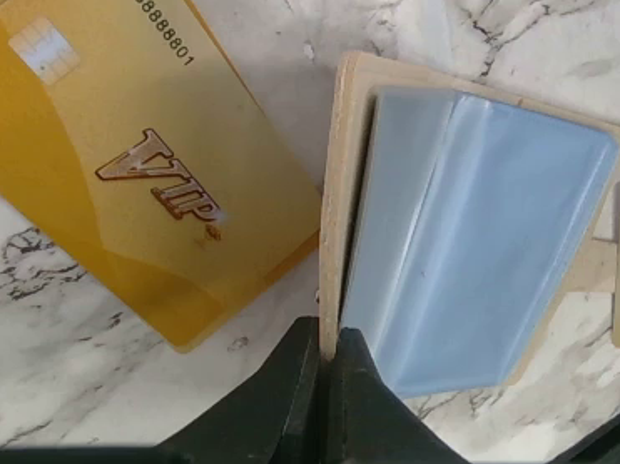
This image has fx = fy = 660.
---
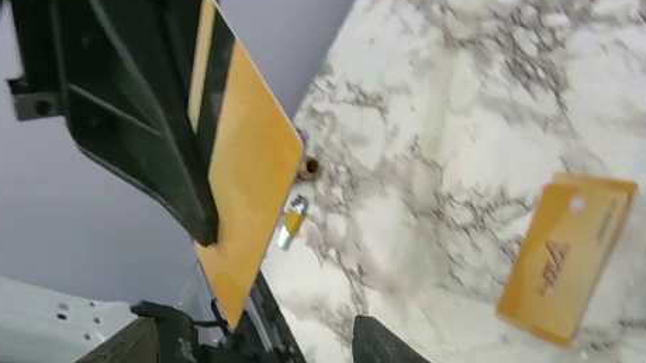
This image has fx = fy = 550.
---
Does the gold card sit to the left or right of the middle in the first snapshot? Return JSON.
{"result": "left"}
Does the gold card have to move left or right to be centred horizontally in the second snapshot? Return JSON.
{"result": "left"}
